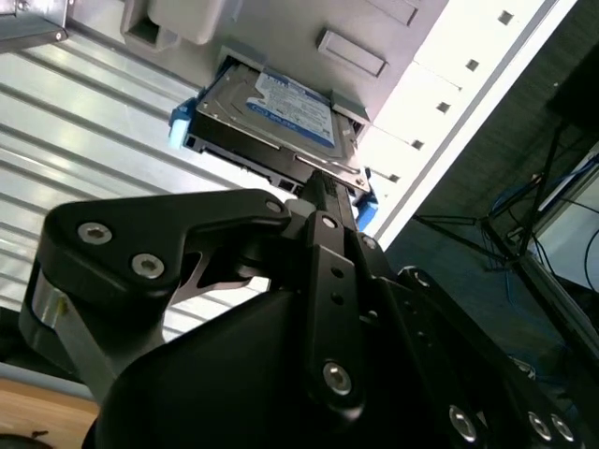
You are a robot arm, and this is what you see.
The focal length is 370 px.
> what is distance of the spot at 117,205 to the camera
87 mm
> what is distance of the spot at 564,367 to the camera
1802 mm
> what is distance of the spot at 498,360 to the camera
98 mm
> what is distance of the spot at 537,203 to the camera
1060 mm
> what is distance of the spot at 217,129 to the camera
185 mm
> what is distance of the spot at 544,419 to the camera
83 mm
